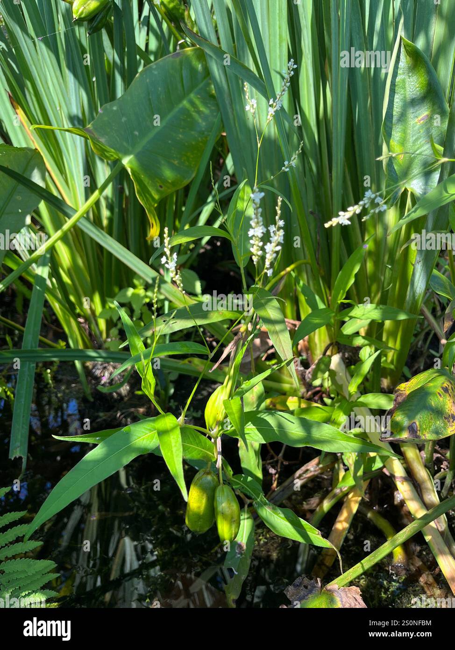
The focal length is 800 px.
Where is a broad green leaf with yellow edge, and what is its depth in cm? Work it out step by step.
Position in the image: (413, 122)
Endpoints: (412, 191), (413, 44)
Size in pixels = √((413 - 412)² + (191 - 44)²) = 147 px
Physical size ≈ 12.1 cm
Depth = focal length × physical size / size in pixels = 800 × 12.1 / 147 = 65.9 cm
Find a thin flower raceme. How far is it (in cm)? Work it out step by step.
Position in the image: (274, 240)
Endpoints: (268, 276), (280, 196)
Size in pixels = √((280 - 268)² + (276 - 196)²) = 81 px
Physical size ≈ 6.2 cm
Depth = focal length × physical size / size in pixels = 800 × 6.2 / 81 = 61.2 cm
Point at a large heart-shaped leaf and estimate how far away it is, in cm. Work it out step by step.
Position in the image: (158, 126)
Endpoints: (151, 236), (193, 47)
Size in pixels = √((193 - 151)² + (236 - 47)²) = 194 px
Physical size ≈ 20.1 cm
Depth = focal length × physical size / size in pixels = 800 × 20.1 / 194 = 82.9 cm
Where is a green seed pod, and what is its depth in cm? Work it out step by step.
Position in the image: (201, 501)
Endpoints: (196, 532), (206, 469)
Size in pixels = √((206 - 196)² + (532 - 469)²) = 64 px
Physical size ≈ 4.8 cm
Depth = focal length × physical size / size in pixels = 800 × 4.8 / 64 = 60.0 cm
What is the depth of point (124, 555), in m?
0.75
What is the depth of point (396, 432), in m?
0.60
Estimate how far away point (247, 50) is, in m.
0.78
